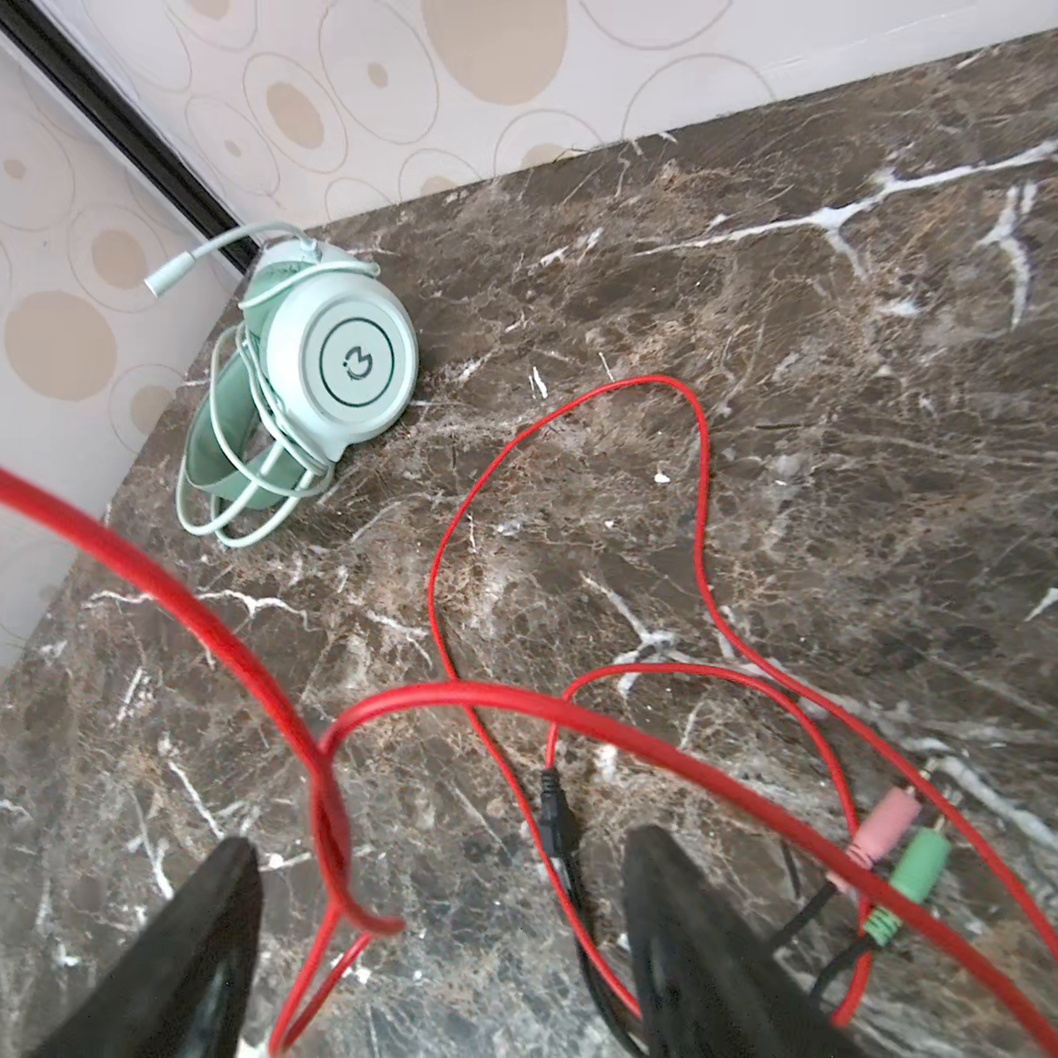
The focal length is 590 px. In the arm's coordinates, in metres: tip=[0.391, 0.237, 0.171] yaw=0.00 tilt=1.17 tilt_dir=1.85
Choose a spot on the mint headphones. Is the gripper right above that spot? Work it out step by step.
Mint headphones: at (317, 376)
Where the gripper would land: (690, 915)
Offset right in the image ≈ -0.137 m
Offset up in the image ≈ 0.264 m
Image right, in the arm's axes = (cos(yaw), sin(yaw)) = (cos(0.00), sin(0.00)) = (1.000, 0.000)
Image up, in the arm's axes = (-sin(yaw), cos(yaw)) = (0.000, 1.000)
Move = offset right × image right + offset up × image up = -0.137 × (1.000, 0.000) + 0.264 × (0.000, 1.000) = (-0.137, 0.264) m
New position = tip + move = (0.391, 0.237) + (-0.137, 0.264) = (0.254, 0.501) m
Distance to move = √((-0.137)² + 0.264²) = 0.297 m
Lined up (within 0.02 m)? 0.297 ≥ 0.02, so no
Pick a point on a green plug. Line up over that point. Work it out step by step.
Green plug: at (923, 861)
Where the gripper would land: (690, 915)
Offset right in the image ≈ 0.071 m
Offset up in the image ≈ 0.009 m
Image right, in the arm's axes = (cos(yaw), sin(yaw)) = (cos(0.00), sin(0.00)) = (1.000, 0.000)
Image up, in the arm's axes = (-sin(yaw), cos(yaw)) = (0.000, 1.000)
Move = offset right × image right + offset up × image up = 0.071 × (1.000, 0.000) + 0.009 × (0.000, 1.000) = (0.071, 0.009) m
New position = tip + move = (0.391, 0.237) + (0.071, 0.009) = (0.462, 0.246) m
Distance to move = √(0.071² + 0.009²) = 0.072 m
Lined up already (within 0.02 m)? 0.072 ≥ 0.02, so no
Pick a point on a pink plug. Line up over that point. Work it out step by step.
Pink plug: at (894, 813)
Where the gripper would land: (690, 915)
Offset right in the image ≈ 0.068 m
Offset up in the image ≈ 0.022 m
Image right, in the arm's axes = (cos(yaw), sin(yaw)) = (cos(0.00), sin(0.00)) = (1.000, 0.000)
Image up, in the arm's axes = (-sin(yaw), cos(yaw)) = (0.000, 1.000)
Move = offset right × image right + offset up × image up = 0.068 × (1.000, 0.000) + 0.022 × (0.000, 1.000) = (0.068, 0.022) m
New position = tip + move = (0.391, 0.237) + (0.068, 0.022) = (0.459, 0.259) m
Distance to move = √(0.068² + 0.022²) = 0.071 m
Lined up already (within 0.02 m)? 0.071 ≥ 0.02, so no
